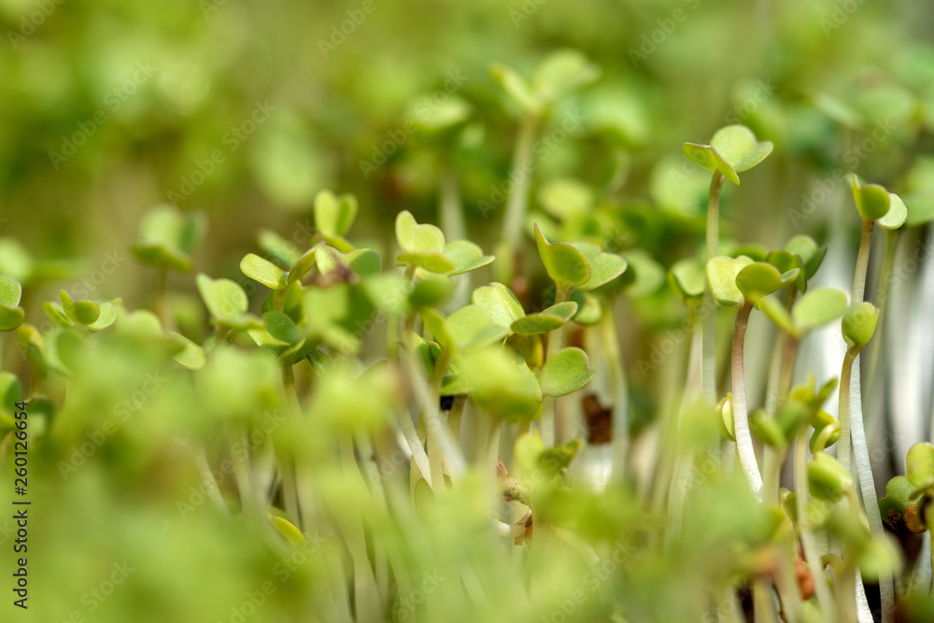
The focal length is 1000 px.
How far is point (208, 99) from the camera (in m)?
0.184
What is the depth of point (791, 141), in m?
0.147
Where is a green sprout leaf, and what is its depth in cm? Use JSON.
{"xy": [729, 151], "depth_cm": 11.3}
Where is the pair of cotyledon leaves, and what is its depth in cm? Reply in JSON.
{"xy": [547, 80], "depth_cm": 14.3}
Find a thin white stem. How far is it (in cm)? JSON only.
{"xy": [741, 407], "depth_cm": 10.6}
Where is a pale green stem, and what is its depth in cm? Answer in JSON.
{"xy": [708, 296], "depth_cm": 11.8}
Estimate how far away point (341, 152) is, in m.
0.182
